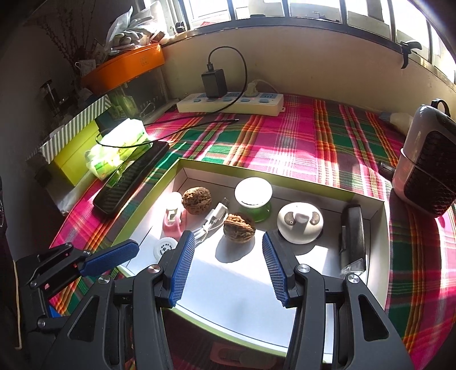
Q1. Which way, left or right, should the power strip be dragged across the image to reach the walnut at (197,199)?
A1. Left

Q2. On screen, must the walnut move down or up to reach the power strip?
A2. Up

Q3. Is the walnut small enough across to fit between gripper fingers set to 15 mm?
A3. No

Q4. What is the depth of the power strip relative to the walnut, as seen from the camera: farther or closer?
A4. Farther

